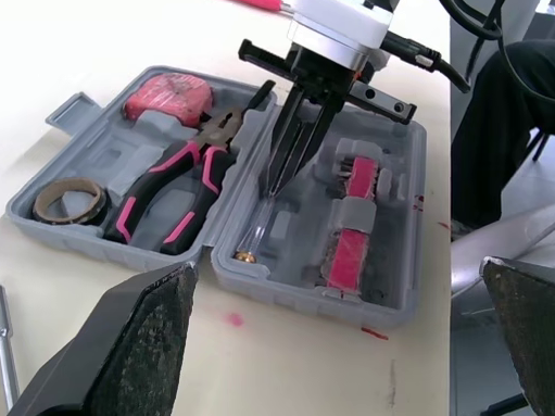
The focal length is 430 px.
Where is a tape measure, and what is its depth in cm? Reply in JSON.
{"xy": [167, 92], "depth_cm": 33.9}
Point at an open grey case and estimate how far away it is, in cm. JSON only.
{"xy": [312, 295], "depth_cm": 22.9}
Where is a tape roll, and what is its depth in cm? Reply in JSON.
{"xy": [73, 198], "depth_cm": 26.5}
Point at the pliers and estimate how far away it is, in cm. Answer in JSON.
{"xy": [206, 189], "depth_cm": 27.5}
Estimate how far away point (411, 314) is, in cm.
23.1
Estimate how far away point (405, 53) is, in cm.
20.9
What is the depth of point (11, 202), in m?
0.25
